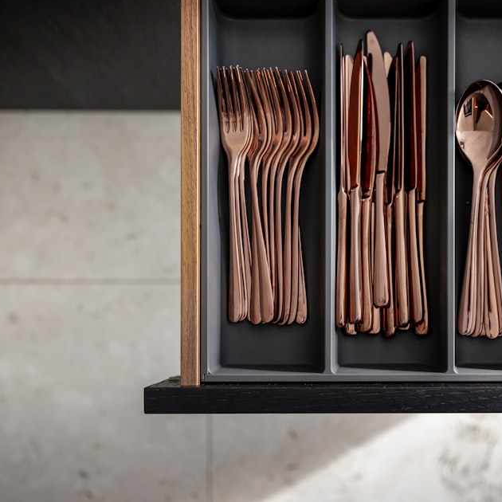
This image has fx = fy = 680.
**Question:** Using depth, how far is the spoon at [480, 154] from the rose gold knife at [354, 184]?
**Answer:** 10.5 cm.

**Question:** Report the depth value at the fork at [235, 155].
**Answer:** 55.1 cm.

**Question:** Depth-wise, which is further back, the spot at [378, 143] or the spot at [8, 28]?
**Answer:** The spot at [8, 28].

**Question:** Given 100 cm, is the rose gold knife at [354, 184] nearer the camera than that?
**Answer:** Yep.

**Question:** Say the depth of the spoon at [480, 154].
**Answer:** 54.9 cm.

**Question:** How far from the camera would you say the spot at [364, 179] is?
**Answer:** 54.9 cm.

**Question:** How far into the scene is the spot at [352, 286], counting from the camera?
**Answer:** 55.0 cm.

**Question:** Can you estimate how far the spot at [378, 143] is from the fork at [235, 155]?
**Answer:** 11.7 cm.

